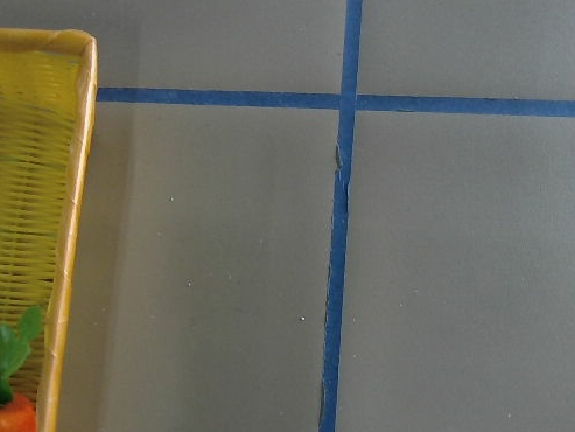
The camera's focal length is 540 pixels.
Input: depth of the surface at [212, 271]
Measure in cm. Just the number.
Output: 35.8
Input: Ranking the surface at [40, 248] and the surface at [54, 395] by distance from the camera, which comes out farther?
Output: surface at [40, 248]
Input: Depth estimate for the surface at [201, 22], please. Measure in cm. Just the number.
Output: 36.6
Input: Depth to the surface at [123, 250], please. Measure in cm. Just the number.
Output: 36.7
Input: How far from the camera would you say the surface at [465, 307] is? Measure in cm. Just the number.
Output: 33.4
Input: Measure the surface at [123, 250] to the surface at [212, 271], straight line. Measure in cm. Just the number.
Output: 6.3
